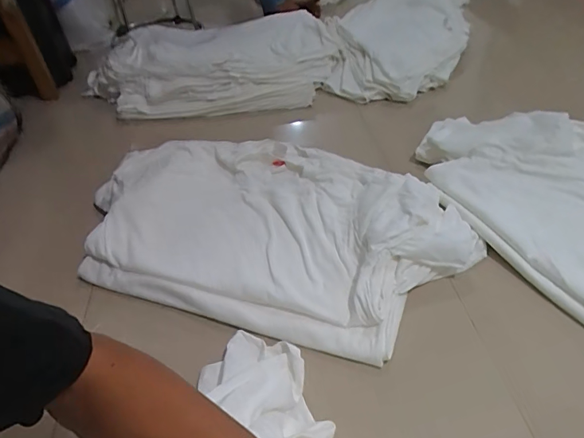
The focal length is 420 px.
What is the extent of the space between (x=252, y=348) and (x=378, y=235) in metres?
0.258

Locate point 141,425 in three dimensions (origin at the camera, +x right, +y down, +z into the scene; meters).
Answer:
(-0.094, 0.129, 0.260)

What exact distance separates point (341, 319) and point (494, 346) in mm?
220

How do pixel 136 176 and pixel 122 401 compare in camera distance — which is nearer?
pixel 122 401

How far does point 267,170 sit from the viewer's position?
2.848 ft

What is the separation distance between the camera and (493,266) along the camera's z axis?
0.686m

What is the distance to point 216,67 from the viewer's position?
116.2cm

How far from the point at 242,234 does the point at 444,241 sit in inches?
13.46

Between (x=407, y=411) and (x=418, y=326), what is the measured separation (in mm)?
123

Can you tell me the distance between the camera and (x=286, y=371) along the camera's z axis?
1.757ft

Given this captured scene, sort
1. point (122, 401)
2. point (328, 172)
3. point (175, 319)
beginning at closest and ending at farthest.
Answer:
1. point (122, 401)
2. point (175, 319)
3. point (328, 172)

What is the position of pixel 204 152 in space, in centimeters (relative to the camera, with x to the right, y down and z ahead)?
(-18.4, -14.0, 87.4)

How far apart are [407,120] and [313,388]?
88.1 centimetres

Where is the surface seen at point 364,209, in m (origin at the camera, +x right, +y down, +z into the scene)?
(0.129, -0.017, 0.738)

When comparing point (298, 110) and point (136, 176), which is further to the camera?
point (298, 110)

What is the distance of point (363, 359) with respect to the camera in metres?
0.576

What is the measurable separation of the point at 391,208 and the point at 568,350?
0.319m

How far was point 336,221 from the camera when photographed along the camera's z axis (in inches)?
29.43

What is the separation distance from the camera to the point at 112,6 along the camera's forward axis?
1661 mm

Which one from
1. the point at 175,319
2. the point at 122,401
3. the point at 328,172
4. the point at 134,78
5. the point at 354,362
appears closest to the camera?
the point at 122,401

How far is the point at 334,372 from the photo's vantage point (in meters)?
0.572

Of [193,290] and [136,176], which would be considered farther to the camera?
[136,176]

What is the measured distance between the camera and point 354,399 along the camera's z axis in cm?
54.8
